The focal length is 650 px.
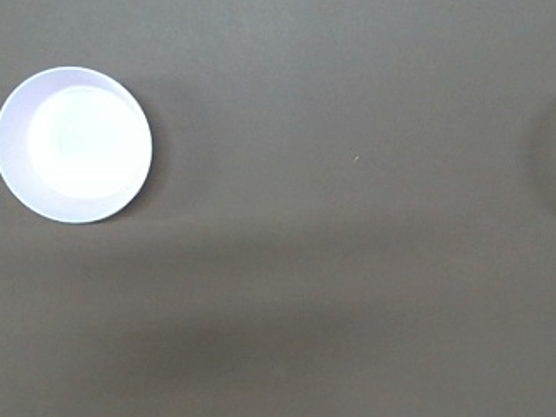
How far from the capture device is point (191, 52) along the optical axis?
530 mm

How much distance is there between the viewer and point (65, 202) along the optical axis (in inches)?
20.71

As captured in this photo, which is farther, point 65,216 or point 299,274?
point 299,274

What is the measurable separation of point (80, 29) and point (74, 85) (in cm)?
4.6

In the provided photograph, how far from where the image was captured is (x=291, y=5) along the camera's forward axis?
52.8 cm

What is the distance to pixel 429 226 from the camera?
22.39 inches

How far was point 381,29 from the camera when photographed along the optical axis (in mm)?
537

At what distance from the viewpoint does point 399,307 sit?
22.82 inches

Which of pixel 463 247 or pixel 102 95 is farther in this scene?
pixel 463 247

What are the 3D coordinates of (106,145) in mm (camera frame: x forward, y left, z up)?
(535, 143, 52)

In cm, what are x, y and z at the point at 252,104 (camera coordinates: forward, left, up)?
(54.0, 2.1, 8.6)

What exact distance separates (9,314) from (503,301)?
43.9 centimetres

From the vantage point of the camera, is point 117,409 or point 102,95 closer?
point 102,95

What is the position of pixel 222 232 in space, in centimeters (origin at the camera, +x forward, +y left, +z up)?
(55.7, 4.8, -2.1)

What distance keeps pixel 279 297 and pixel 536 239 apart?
0.766ft

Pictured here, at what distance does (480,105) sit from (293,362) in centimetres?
27.7

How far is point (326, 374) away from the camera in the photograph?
0.59 metres

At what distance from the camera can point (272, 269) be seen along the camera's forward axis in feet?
1.85

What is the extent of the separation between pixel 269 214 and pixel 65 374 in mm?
232

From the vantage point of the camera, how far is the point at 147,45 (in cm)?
52.6

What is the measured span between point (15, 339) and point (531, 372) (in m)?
0.47
